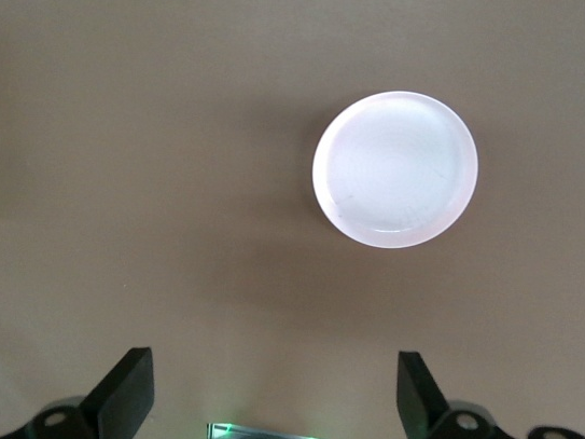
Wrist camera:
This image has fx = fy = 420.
(1) Find the difference in distance from the camera, the spot at pixel x=237, y=376 versus the spot at pixel x=566, y=312. Answer in millimeters.
Solution: Approximately 101mm.
(2) What's the camera's distance to the pink plate located at x=394, y=170, in millimeters?
Solution: Approximately 486mm.
(3) From where this photo was taken, how far away is the spot at pixel x=61, y=139, in millimeters?
Solution: Approximately 519mm.
(4) Estimate depth: the spot at pixel x=111, y=177. Answer in millimeters.
Solution: Approximately 531mm.
(5) does the camera sit more than 270mm from the spot at pixel x=135, y=67
Solution: Yes.
(6) the depth at the spot at pixel x=181, y=81, in millimeters?
Solution: Approximately 476mm.
(7) Compute the depth of the spot at pixel x=45, y=3 in camera coordinates. Answer in millimeters.
Solution: Approximately 460mm.
